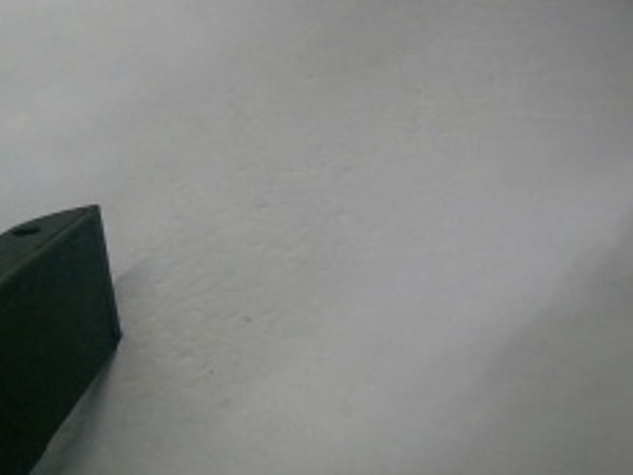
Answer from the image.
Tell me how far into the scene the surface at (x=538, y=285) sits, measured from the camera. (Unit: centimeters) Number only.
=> 9.8
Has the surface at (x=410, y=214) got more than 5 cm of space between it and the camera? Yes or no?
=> Yes.
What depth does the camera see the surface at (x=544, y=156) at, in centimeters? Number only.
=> 10.9
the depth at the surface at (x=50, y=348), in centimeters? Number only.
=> 7.4
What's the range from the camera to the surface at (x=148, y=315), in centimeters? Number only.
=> 10.0
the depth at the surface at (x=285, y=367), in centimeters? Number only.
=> 9.5
